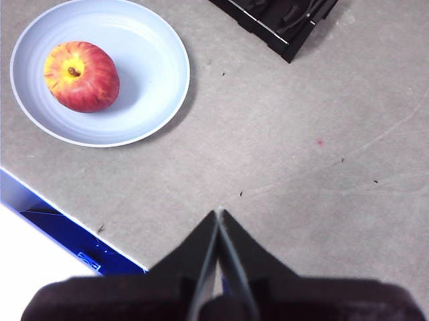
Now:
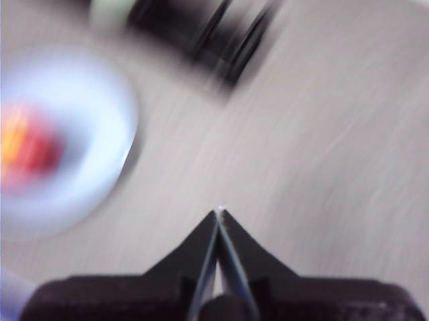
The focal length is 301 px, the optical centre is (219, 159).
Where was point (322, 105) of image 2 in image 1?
[387, 84]
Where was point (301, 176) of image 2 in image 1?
[352, 155]
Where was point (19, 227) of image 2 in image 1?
[71, 154]
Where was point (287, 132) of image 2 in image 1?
[346, 106]
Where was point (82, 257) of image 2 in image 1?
[127, 193]
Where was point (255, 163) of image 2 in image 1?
[307, 133]
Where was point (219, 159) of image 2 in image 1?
[271, 122]
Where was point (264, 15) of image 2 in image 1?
out of view
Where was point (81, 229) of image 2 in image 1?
[129, 167]
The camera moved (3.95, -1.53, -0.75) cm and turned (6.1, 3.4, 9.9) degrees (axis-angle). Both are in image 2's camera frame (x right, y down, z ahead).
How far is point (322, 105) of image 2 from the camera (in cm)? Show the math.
In image 1: (387, 84)
Lens distortion: small
Corrected for the turn = (387, 84) rotated by (-6.1, -3.4, -9.9) degrees = (349, 94)
Parallax in x = 349 - 322 = 27 px
Pixels from centre = 349 - 219 = 130 px
Depth = (focal length × move right - pixels from centre × move ahead) / parallax = (301 × 3.95 - 130 × (-0.75)) / 27 = (1188.95 - (-97.5)) / 27 = 1286.45 / 27 = 47.6 cm
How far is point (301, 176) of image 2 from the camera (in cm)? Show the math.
In image 1: (352, 155)
Lens distortion: small
Corrected for the turn = (352, 155) rotated by (-6.1, -3.4, -9.9) degrees = (331, 166)
Parallax in x = 331 - 301 = 30 px
Pixels from centre = 331 - 219 = 112 px
Depth = (focal length × move right - pixels from centre × move ahead) / parallax = (301 × 3.95 - 112 × (-0.75)) / 30 = (1188.95 - (-84)) / 30 = 1272.95 / 30 = 42.4 cm
